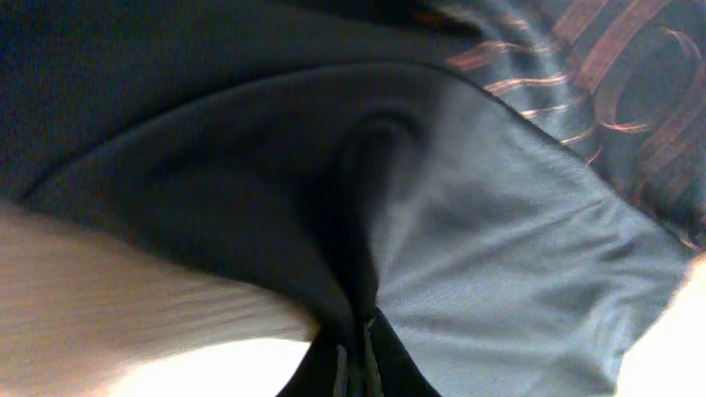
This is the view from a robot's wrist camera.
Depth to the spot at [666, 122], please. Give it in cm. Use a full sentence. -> In this image, the depth of the spot at [666, 122] is roughly 13.1 cm.
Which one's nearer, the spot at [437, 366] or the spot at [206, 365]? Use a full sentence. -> In this photo, of the spot at [437, 366] and the spot at [206, 365], the one closer to the camera is the spot at [206, 365].
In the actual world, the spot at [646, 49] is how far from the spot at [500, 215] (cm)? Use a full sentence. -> A straight line from the spot at [646, 49] to the spot at [500, 215] would be 7.1 cm long.
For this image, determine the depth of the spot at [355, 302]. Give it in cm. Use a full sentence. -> From the lens, the spot at [355, 302] is about 10.0 cm away.
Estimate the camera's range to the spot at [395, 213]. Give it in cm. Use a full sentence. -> Looking through the camera, the spot at [395, 213] is about 9.6 cm away.
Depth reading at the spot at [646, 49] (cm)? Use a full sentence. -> The camera is separated from the spot at [646, 49] by 11.3 cm.
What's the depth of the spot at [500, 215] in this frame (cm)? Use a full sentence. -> The spot at [500, 215] appears at a camera distance of 11.3 cm.
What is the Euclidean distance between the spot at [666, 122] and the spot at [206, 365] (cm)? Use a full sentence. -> Going straight from the spot at [666, 122] to the spot at [206, 365] covers 17.1 cm.
